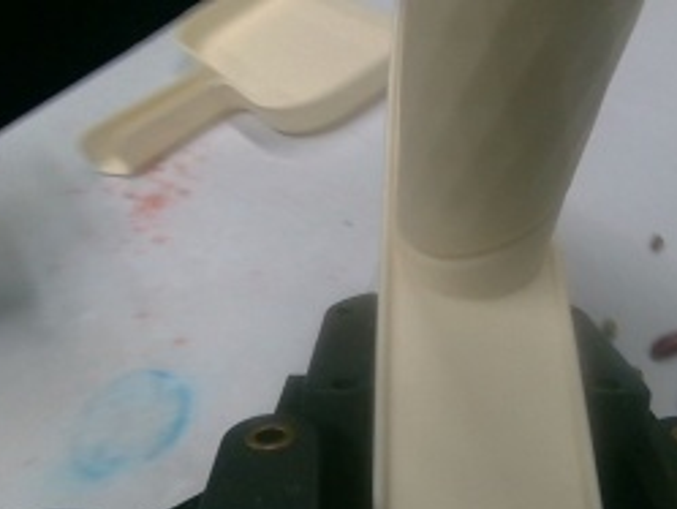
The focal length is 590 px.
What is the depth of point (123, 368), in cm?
23.7
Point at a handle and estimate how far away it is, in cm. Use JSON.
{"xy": [137, 137], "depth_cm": 30.9}
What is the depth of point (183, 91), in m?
0.33
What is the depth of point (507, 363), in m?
0.08
